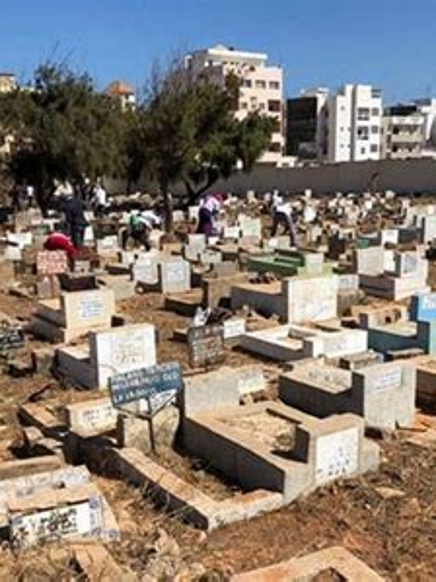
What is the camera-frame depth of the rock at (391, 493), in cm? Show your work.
Opposite edges: (374, 491), (405, 494)
Physical size across the view: about 18.2 cm
Size in pixels = sqrt((405 - 374)^2 + (494 - 491)^2) = 31 px
Focal length: about 760 px
Distance from the camera = focal length * physical size / size in pixels = 760 * 18.2 / 31 = 446.2 cm
